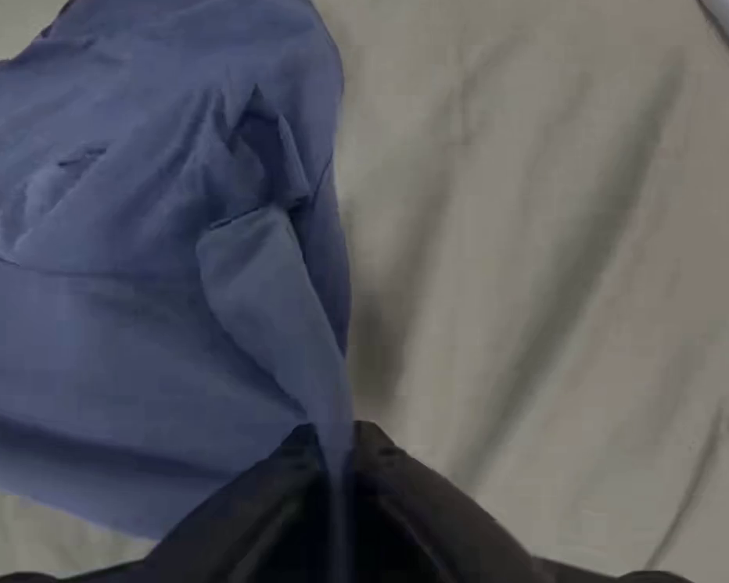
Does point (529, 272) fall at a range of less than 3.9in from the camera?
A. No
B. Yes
A
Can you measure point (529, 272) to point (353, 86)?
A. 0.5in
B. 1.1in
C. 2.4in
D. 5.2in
D
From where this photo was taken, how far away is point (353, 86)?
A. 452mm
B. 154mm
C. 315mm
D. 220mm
D
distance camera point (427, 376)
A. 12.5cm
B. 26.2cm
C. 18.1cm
C
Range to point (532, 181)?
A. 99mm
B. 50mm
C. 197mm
C
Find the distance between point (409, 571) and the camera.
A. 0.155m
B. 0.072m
B
